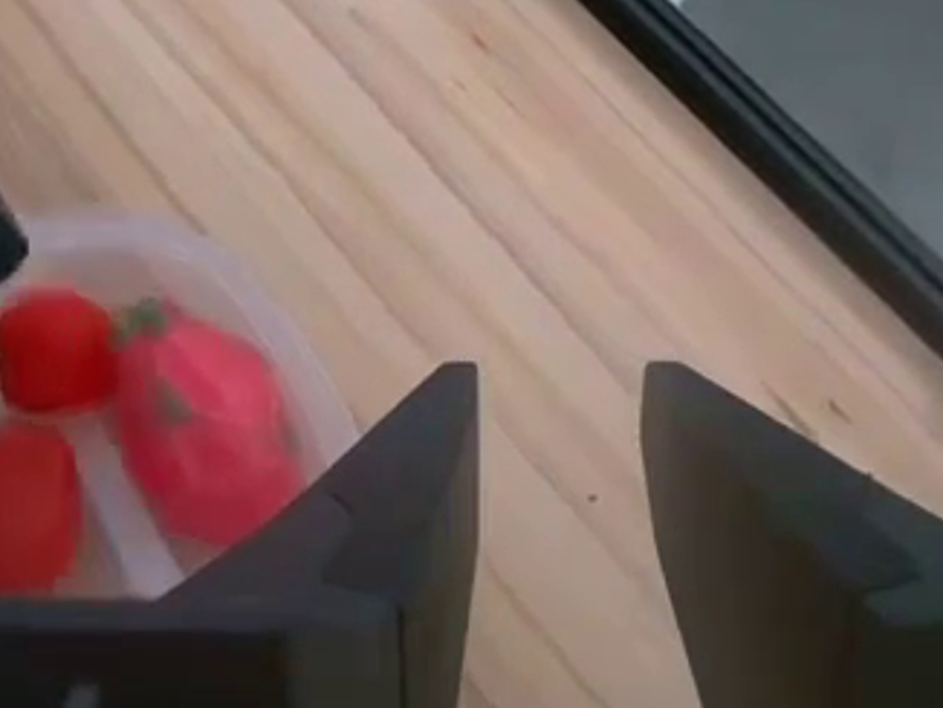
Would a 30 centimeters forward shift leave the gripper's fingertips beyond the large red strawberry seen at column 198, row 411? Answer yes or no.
yes
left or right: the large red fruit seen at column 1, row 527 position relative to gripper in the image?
left
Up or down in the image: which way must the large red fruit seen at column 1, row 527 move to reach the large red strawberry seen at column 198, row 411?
up
